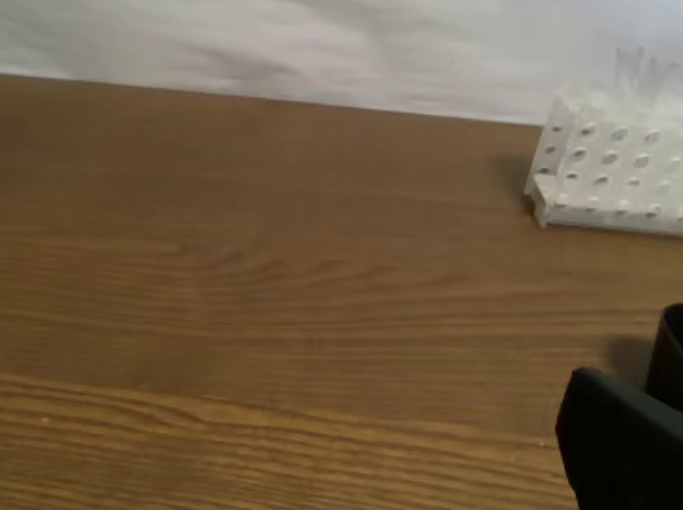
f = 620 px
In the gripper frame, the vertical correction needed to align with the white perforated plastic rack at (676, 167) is 0.112 m down.
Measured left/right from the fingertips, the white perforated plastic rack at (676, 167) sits 0.275 m right.
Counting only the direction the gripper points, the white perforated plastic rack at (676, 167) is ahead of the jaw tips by 0.336 m.
